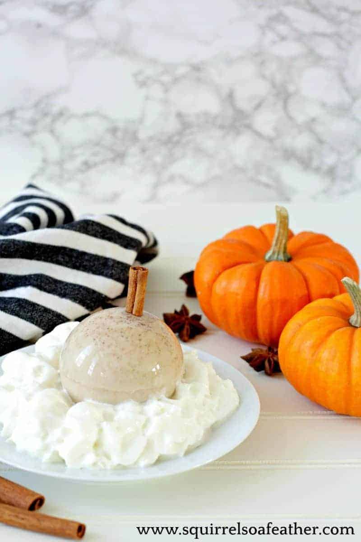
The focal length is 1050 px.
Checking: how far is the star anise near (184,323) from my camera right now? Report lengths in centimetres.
68.4 cm
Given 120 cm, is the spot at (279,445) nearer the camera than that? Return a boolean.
true
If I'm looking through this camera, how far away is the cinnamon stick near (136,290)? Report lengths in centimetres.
55.5 cm
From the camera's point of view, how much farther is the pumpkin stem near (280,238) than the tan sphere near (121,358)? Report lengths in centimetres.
13.2 cm
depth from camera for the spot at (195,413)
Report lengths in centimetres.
53.3 cm
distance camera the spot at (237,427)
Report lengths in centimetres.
54.1 cm
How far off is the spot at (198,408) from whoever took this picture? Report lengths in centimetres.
53.9 cm
